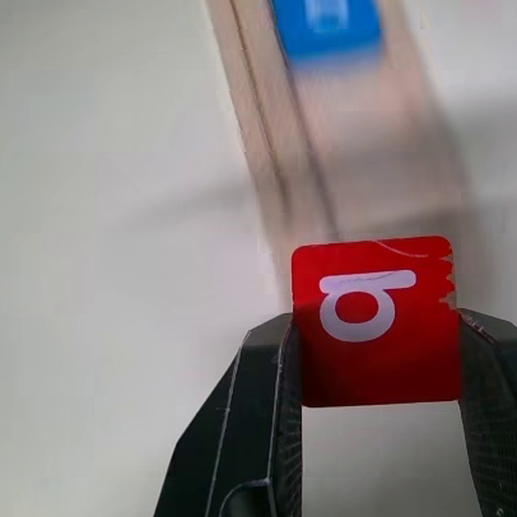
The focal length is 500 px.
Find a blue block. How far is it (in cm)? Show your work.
Pixel: (320, 21)
Endpoints: (278, 26), (378, 10)
Apparent size = sqrt((378 - 278)**2 + (26 - 10)**2) = 101 px
Real size ~ 3.2 cm
Depth = focal length * real size / apparent size = 500 * 3.2 / 101 = 15.8 cm
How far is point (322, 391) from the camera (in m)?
0.093
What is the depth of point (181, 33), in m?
0.166
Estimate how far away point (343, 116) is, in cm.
15.8
